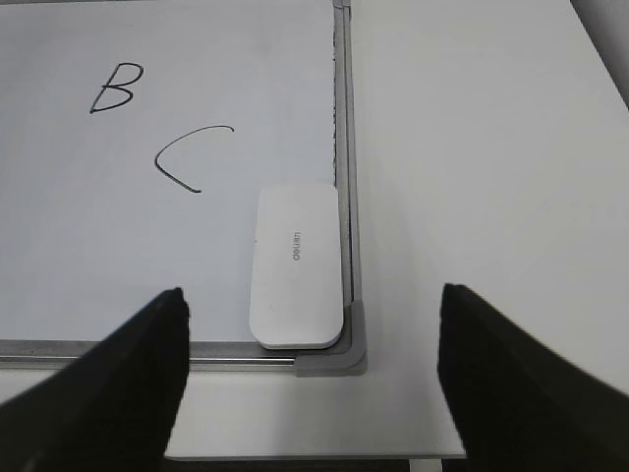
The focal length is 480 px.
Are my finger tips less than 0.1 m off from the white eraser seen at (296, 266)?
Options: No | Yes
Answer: No
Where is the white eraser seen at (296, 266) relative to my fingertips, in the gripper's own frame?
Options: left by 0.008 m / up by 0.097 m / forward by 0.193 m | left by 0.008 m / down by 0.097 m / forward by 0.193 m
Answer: left by 0.008 m / down by 0.097 m / forward by 0.193 m
